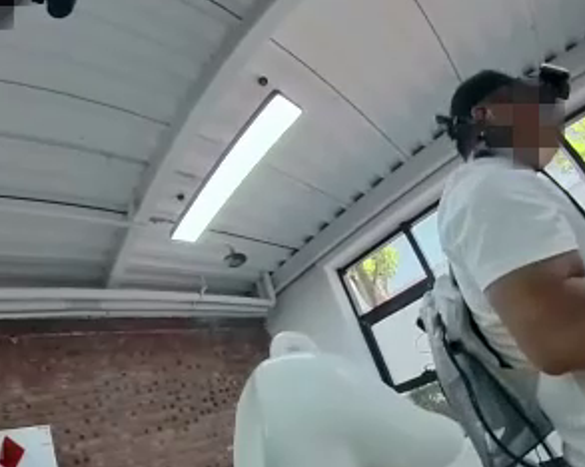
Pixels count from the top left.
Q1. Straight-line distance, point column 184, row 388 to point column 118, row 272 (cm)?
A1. approx. 121.4cm

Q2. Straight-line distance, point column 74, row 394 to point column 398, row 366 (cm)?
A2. approx. 297.7cm

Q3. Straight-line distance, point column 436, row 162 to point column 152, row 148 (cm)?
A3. approx. 219.9cm

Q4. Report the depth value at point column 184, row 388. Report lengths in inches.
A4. approx. 98.9in

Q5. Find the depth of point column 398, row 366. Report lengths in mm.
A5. approx. 2704mm

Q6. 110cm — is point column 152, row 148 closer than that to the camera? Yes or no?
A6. no

